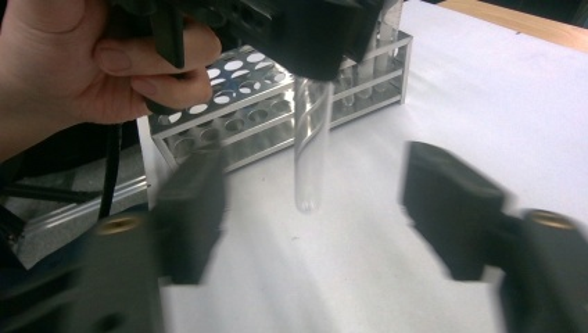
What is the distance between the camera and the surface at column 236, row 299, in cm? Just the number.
20.3
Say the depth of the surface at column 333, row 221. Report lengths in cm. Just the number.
23.5
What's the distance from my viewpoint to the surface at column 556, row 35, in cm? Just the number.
40.9
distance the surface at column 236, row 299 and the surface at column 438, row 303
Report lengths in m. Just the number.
0.129
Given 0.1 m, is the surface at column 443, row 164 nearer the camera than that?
yes
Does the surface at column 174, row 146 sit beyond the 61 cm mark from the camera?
no
